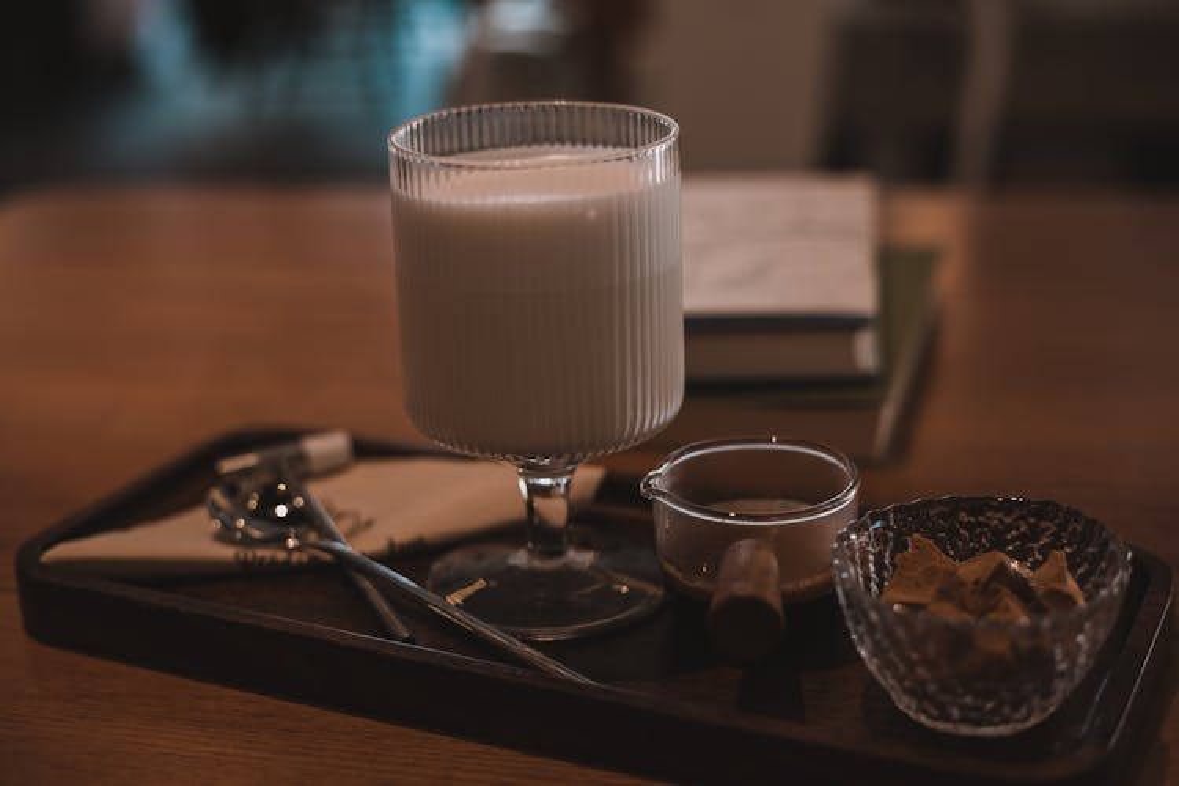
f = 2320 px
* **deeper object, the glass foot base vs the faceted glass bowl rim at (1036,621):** The glass foot base.
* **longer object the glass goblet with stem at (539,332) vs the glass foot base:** The glass goblet with stem.
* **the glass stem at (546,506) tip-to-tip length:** 2.7 cm.
